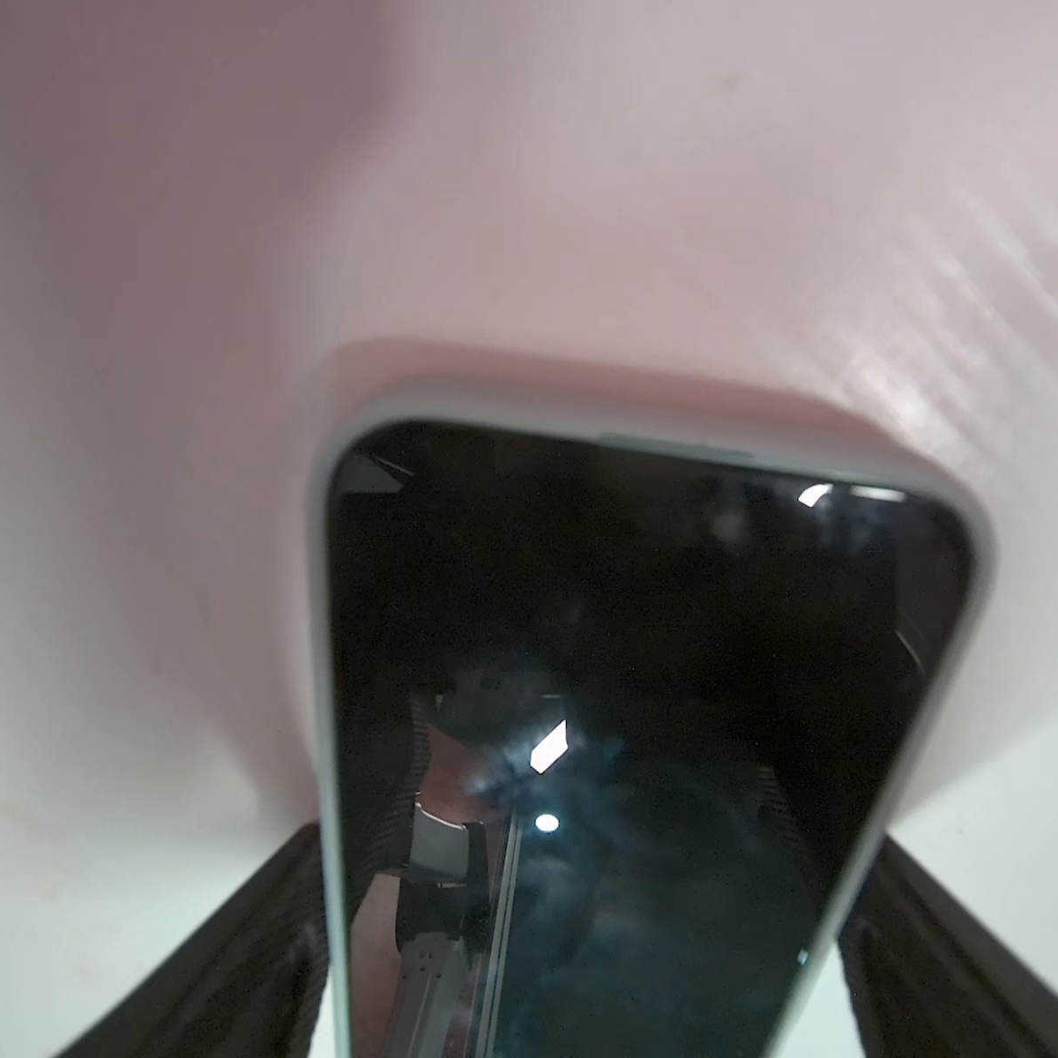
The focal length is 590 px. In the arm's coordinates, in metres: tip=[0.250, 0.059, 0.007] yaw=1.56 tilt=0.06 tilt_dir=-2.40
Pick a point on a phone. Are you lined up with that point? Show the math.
Phone: at (597, 850)
Going straight down, the gripper lands at: (581, 860)
Gap right in the picture ≈ 0.003 m
Gap up in the picture ≈ 0.015 m
Picture right, in the arm's axes = (cos(yaw), sin(yaw)) = (cos(1.56), sin(1.56)) = (0.011, 1.000)
Picture up, in the arm's axes = (-sin(yaw), cos(yaw)) = (-1.000, 0.011)
Move = gap right * picture right + gap up * picture up = 0.003 * (0.011, 1.000) + 0.015 * (-1.000, 0.011) = (-0.015, 0.003) m
New position = tip + move = (0.250, 0.059) + (-0.015, 0.003) = (0.235, 0.062) m
Length of the move = sqrt((-0.015)^2 + 0.003^2) = 0.015 m
Lined up (within 0.02 m)? 0.015 < 0.02, so yes
